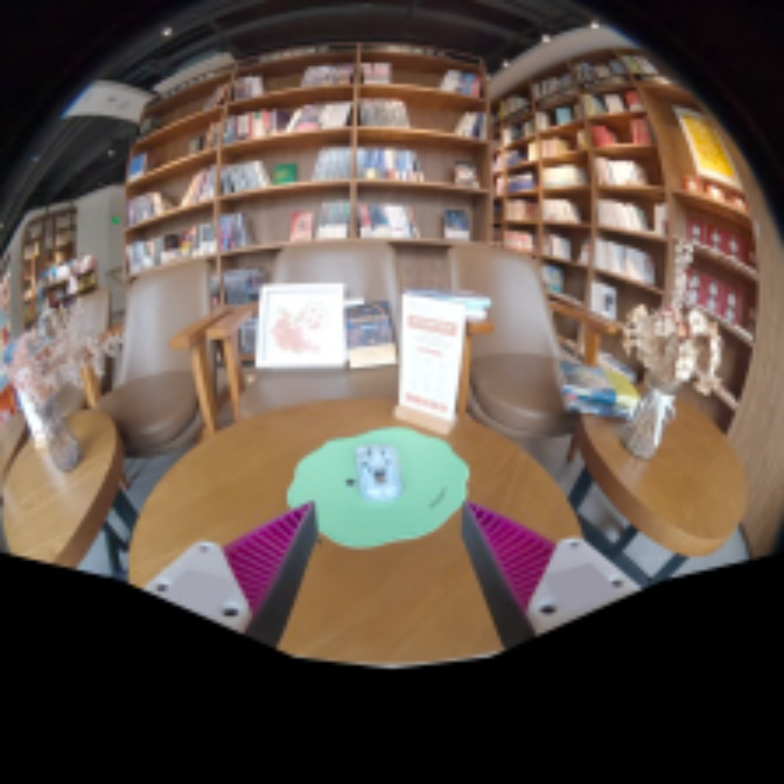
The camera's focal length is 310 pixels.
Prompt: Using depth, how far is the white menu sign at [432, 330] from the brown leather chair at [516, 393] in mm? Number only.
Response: 497

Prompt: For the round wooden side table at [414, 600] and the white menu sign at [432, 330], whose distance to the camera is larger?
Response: white menu sign

